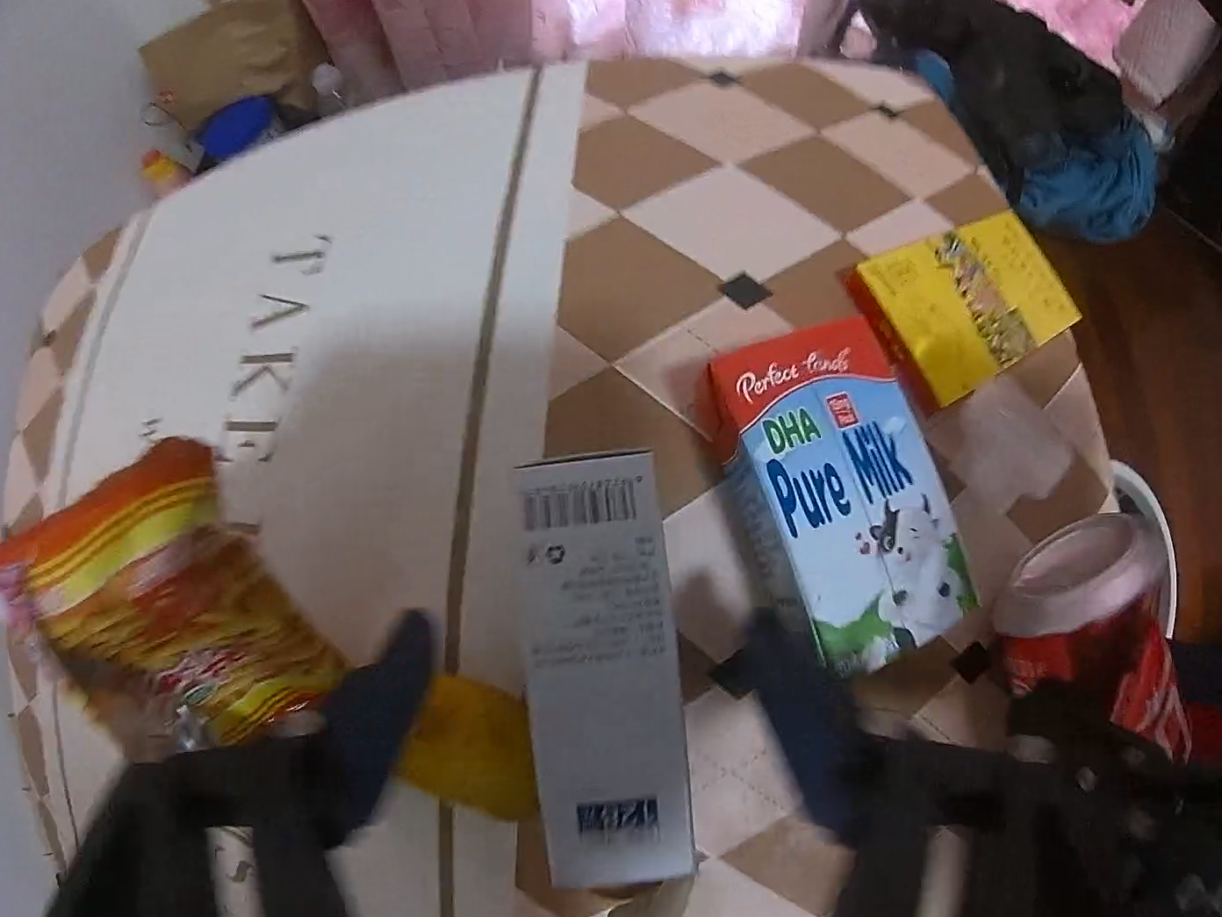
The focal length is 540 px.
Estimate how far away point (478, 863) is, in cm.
12.5
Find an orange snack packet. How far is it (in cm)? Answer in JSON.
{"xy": [144, 595], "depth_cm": 7.8}
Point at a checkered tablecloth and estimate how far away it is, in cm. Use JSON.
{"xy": [672, 184], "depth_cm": 17.0}
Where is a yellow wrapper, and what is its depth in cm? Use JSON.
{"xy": [470, 745], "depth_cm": 11.1}
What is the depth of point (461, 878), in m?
0.12
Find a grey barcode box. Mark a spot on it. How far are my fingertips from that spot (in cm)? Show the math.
Where the fingertips would meet: pixel (586, 614), depth ≈ 13.1 cm
Grey barcode box: pixel (602, 667), depth ≈ 9.9 cm
Forward = object depth - fingertip depth = 9.9 - 13.1 = -3.2 cm
Right of the fingertips ≈ 0.3 cm
Down from the fingertips ≈ 0.2 cm
Total distance = √(forward² + right² + down²) = √((-3.2)² + 0.3² + 0.2²) = 3.2 cm
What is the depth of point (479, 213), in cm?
17.1
